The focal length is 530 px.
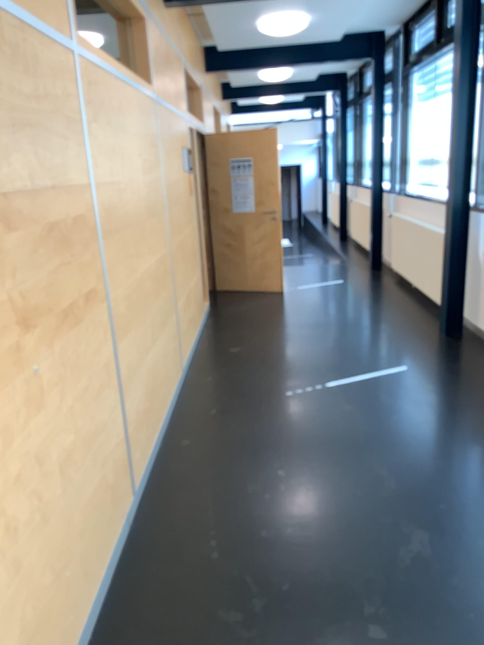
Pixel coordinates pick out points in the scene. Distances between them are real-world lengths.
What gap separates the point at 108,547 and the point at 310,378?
7.02 feet

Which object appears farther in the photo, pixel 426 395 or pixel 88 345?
pixel 426 395

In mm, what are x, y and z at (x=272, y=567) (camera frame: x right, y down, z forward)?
(127, 1022, 2135)

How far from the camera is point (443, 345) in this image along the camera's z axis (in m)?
4.47

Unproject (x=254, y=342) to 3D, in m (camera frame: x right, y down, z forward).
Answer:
(0.12, 0.25, 4.76)

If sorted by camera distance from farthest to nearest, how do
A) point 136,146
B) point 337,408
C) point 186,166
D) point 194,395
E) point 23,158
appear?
1. point 186,166
2. point 194,395
3. point 337,408
4. point 136,146
5. point 23,158

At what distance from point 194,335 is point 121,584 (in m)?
2.76

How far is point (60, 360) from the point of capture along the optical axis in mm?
1744

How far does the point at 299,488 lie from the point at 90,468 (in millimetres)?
1124

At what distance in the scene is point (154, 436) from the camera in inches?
121

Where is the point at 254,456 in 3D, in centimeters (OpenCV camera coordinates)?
(8, 79, 296)

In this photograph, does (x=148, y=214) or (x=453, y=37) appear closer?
(x=148, y=214)

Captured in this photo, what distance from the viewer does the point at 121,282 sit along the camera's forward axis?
98.7 inches

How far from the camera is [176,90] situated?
4797 millimetres

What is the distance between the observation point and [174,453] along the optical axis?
9.95 ft

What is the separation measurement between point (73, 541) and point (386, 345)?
131 inches

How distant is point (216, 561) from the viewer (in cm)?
219

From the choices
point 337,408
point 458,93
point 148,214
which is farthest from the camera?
point 458,93

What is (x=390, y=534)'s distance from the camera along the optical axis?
227 cm

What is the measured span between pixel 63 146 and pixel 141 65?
208cm

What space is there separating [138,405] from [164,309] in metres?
0.92

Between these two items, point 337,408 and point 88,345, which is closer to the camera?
point 88,345

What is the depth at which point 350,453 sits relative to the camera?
2.91 metres
